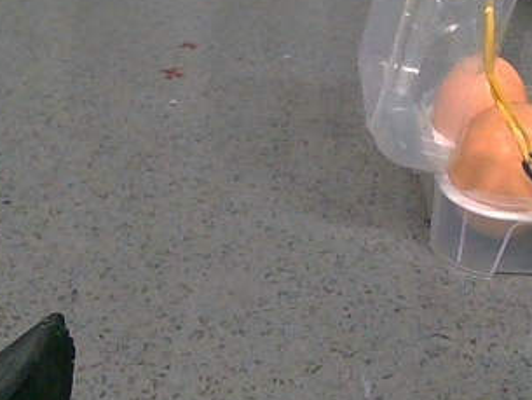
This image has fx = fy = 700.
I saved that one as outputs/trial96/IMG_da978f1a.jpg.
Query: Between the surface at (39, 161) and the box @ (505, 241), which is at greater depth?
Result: the surface at (39, 161)
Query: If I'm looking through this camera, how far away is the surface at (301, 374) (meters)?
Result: ~0.224 metres
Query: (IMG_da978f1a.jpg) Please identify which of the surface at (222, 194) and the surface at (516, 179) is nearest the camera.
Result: the surface at (516, 179)
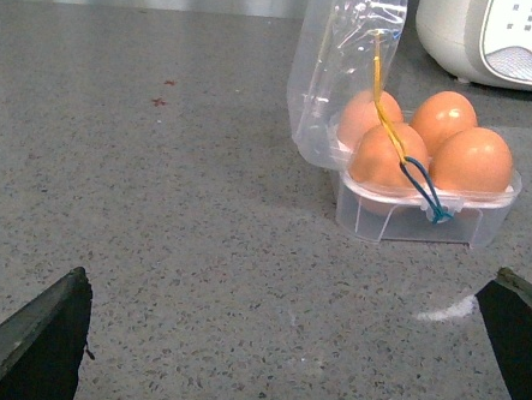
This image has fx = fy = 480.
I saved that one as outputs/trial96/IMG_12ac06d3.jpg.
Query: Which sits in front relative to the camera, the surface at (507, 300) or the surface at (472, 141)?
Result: the surface at (507, 300)
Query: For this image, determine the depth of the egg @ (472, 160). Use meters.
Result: ~0.254 metres
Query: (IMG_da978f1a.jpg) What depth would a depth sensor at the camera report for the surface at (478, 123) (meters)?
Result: ~0.260 metres
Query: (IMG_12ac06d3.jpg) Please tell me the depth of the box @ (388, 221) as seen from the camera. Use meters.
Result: ~0.266 metres
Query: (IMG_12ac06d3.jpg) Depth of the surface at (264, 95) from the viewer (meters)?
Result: ~0.444 metres
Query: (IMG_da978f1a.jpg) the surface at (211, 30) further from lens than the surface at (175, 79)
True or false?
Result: true
